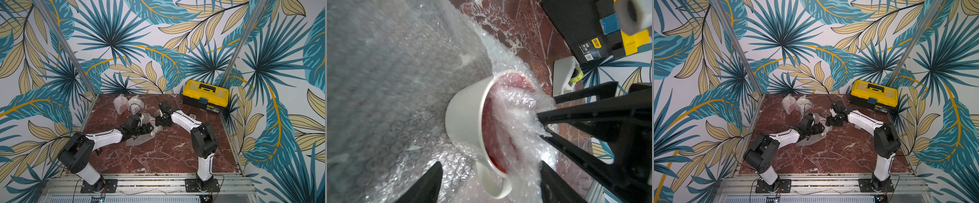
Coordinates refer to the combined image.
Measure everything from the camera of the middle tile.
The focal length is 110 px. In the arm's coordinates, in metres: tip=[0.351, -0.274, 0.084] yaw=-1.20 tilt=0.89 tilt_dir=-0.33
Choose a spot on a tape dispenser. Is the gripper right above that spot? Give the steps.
Tape dispenser: pixel (563, 75)
Going straight down, the gripper lands at: (457, 150)
Offset right in the image: about 0.280 m
Offset up in the image: about 0.150 m
Image right, in the arm's axes = (cos(yaw), sin(yaw)) = (cos(-1.20), sin(-1.20)) = (0.362, -0.932)
Image up, in the arm's axes = (-sin(yaw), cos(yaw)) = (0.932, 0.362)
Move = offset right * image right + offset up * image up = 0.280 * (0.362, -0.932) + 0.150 * (0.932, 0.362) = (0.241, -0.207) m
Goal = tip + move = (0.351, -0.274) + (0.241, -0.207) = (0.592, -0.481) m
Distance to move = sqrt(0.241^2 + (-0.207)^2) = 0.318 m
Lined up (within 0.02 m)? 0.318 >= 0.02, so no
